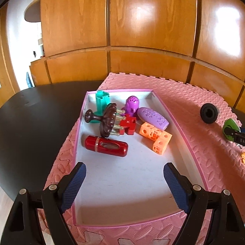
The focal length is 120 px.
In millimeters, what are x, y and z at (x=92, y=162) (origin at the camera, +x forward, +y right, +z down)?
(179, -51, 65)

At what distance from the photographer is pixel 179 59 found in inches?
16.24

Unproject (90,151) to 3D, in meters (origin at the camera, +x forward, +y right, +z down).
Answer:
(0.195, -0.057, 0.050)

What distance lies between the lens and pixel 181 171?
167 millimetres

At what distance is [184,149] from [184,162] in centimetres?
2.4

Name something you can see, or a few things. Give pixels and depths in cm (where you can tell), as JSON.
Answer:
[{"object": "pink-rimmed tray", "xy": [189, 147], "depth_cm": 17.2}, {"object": "dark table", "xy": [21, 128]}, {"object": "green toy", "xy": [231, 122]}, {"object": "red capsule", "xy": [106, 146], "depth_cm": 17.6}, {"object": "black cylinder", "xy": [208, 112], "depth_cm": 26.0}, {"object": "orange cube block", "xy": [155, 136], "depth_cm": 20.6}]

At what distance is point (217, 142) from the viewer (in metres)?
0.22

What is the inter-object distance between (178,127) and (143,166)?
103 millimetres

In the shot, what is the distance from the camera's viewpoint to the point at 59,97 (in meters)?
0.41

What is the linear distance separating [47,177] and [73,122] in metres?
0.16

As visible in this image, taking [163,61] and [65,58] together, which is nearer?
[163,61]

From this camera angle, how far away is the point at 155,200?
0.438 ft

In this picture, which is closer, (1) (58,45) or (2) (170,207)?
(2) (170,207)

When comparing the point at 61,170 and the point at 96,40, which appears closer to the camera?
the point at 61,170

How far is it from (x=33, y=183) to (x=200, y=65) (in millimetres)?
696

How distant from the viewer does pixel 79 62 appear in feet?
1.62

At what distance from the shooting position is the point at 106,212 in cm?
12.0

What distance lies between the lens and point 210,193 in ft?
0.18
